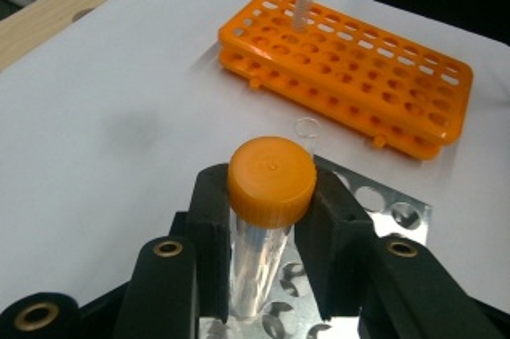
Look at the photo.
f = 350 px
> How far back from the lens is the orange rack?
34.2 centimetres
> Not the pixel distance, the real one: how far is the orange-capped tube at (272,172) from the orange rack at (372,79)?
29.9 centimetres
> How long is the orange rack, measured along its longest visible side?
24.0 centimetres
